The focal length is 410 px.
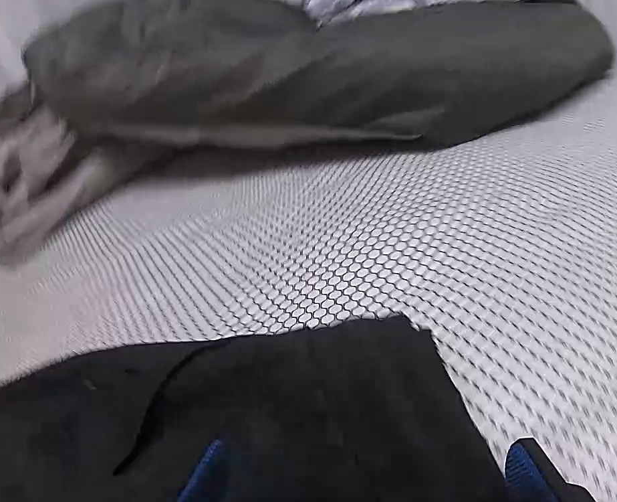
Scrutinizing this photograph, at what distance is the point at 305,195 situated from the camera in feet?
1.37

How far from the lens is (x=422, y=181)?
14.83 inches

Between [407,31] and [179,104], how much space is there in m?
0.26

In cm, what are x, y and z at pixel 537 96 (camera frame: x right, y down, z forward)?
(27.6, -20.9, 44.1)

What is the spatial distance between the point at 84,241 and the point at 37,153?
0.702ft

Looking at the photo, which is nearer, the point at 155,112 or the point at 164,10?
the point at 155,112

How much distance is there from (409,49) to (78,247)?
1.589 ft

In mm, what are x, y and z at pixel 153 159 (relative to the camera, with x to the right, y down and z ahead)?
(-250, -154, 628)

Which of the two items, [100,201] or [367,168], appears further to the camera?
[100,201]

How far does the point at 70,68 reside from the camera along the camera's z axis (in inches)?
20.30

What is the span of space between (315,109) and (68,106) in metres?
0.39

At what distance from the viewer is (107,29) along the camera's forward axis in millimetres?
606

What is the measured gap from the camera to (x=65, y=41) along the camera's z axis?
59.2 cm

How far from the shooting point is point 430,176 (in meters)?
0.38

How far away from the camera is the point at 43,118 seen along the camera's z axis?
0.60 metres

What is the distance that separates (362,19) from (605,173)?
1.038 feet

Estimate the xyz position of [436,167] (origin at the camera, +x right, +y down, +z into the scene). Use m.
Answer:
(0.124, -0.086, 0.395)

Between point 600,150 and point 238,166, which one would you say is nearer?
point 600,150

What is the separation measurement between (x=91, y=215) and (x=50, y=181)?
11.2cm

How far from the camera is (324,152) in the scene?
19.04 inches

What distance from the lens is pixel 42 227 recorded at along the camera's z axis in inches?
23.58
